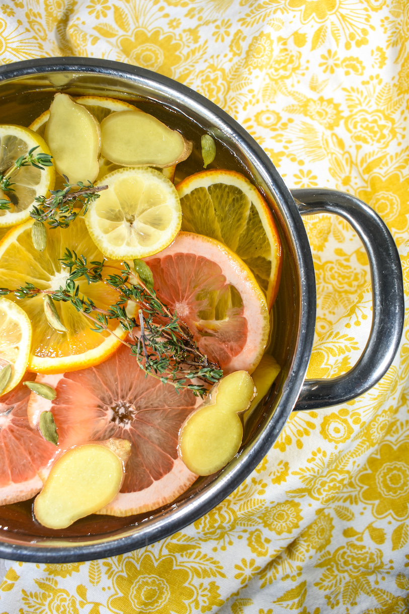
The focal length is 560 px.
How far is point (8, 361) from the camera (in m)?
0.290
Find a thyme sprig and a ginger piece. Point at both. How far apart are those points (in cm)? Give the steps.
Thyme sprig: at (66, 203), depth ≈ 28.6 cm
Ginger piece: at (217, 425), depth ≈ 28.1 cm
Offset across the image ≈ 13.5 cm
Depth offset = 28.6 - 28.1 = 0.5 cm
Distance = √(offset across the image² + depth offset²) = √(13.5² + 0.5²) = 13.5 cm
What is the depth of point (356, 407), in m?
0.350
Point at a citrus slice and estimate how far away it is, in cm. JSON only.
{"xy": [123, 418], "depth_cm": 30.0}
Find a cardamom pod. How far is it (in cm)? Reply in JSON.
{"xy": [53, 315], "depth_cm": 28.2}
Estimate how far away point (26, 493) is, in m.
0.296
